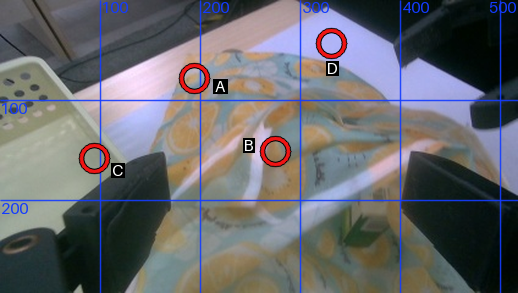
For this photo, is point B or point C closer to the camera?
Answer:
point B
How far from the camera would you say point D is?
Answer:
482 millimeters
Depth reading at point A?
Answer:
320 millimeters
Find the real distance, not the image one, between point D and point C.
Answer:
420 millimeters
